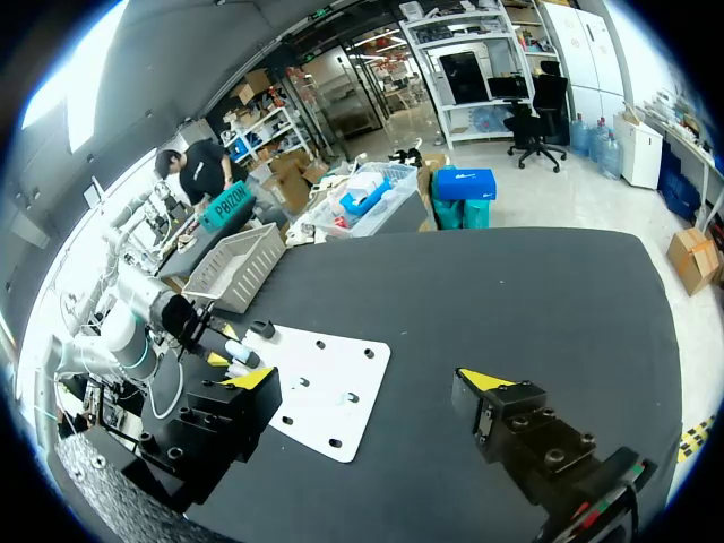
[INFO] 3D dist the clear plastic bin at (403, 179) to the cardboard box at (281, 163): 270.8cm
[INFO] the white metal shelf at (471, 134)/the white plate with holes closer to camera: the white plate with holes
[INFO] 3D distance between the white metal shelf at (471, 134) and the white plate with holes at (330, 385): 316.1cm
